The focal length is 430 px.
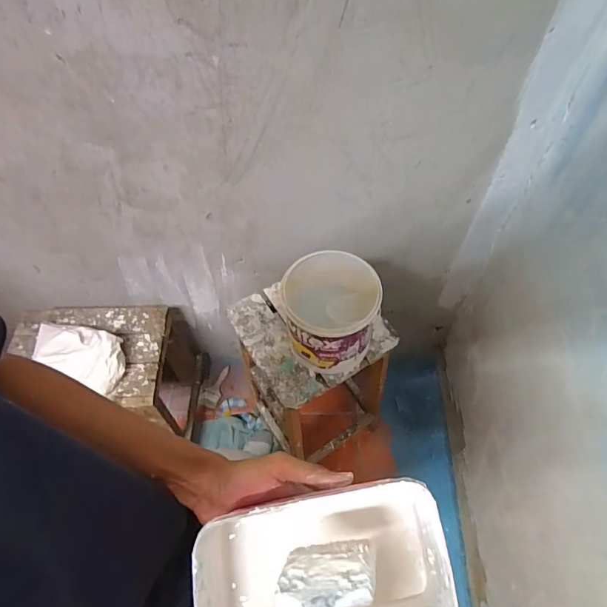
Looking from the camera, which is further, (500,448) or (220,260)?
(220,260)

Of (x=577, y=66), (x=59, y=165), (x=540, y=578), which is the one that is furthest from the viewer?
(x=59, y=165)

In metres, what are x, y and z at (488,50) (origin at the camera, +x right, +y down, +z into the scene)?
(0.303, -0.412, 0.680)

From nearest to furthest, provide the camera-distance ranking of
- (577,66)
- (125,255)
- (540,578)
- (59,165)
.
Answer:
1. (577,66)
2. (540,578)
3. (59,165)
4. (125,255)

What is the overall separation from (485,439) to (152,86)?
43.47 inches

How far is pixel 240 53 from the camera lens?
729 mm

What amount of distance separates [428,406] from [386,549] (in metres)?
1.152

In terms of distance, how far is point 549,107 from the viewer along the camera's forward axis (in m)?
0.748

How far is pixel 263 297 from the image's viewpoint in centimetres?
101.6

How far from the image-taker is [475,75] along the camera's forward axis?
71.4cm

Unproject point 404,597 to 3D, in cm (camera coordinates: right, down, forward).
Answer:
(8.7, 25.0, 35.3)

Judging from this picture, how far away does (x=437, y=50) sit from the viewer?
68.8cm

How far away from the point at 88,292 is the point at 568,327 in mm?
1240

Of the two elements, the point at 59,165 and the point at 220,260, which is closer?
the point at 59,165

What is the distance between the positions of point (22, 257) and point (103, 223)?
28.8 centimetres

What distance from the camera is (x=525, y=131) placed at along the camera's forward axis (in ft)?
2.585

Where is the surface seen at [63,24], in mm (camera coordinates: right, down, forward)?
(-381, -447, 715)

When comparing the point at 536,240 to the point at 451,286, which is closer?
the point at 536,240

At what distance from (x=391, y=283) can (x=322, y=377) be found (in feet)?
1.530

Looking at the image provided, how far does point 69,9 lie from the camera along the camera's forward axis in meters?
0.695

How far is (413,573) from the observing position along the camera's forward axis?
35.8 cm

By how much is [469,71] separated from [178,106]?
518 millimetres

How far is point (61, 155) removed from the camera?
0.917 meters
